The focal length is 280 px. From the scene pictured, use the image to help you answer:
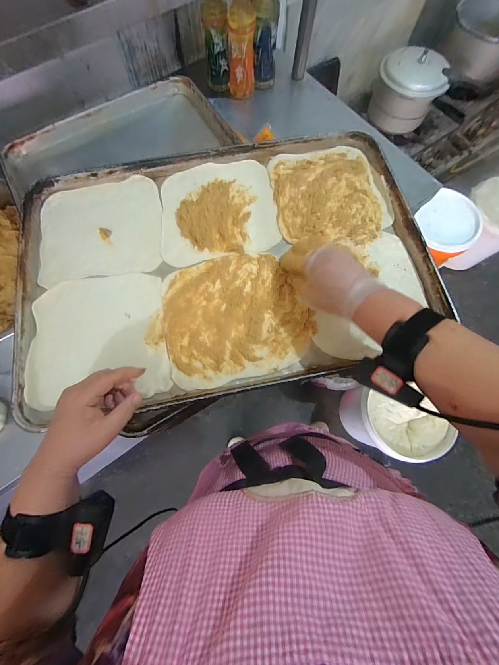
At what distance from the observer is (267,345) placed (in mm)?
401

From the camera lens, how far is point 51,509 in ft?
0.931

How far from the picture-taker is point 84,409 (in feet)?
0.959

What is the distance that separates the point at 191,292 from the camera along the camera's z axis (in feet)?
1.369

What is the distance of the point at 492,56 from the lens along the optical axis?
1190mm

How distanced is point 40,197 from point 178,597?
1.882 ft

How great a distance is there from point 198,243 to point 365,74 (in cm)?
156.9

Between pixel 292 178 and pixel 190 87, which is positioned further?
pixel 190 87

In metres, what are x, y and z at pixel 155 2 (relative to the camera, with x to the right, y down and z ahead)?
(-0.252, -0.883, 0.707)

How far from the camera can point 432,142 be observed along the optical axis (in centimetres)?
129.9

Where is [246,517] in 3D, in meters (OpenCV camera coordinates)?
(-0.003, 0.162, 0.256)

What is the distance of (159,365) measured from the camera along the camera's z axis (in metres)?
0.390

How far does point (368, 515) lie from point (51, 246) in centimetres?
53.8

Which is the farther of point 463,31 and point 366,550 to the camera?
point 463,31

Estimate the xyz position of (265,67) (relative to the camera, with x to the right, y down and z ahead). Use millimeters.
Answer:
(43, -747, 761)

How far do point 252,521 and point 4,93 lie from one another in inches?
43.35

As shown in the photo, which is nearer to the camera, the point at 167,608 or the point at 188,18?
the point at 167,608

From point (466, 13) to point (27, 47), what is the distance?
1.805m

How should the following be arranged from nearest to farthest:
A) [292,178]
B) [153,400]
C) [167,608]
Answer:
[167,608] < [153,400] < [292,178]

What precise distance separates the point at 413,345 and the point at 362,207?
0.935 ft

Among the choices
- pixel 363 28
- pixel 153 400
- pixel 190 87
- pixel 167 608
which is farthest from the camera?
pixel 363 28

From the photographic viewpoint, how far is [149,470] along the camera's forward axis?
1.219 meters

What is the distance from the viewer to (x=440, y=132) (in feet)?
4.280
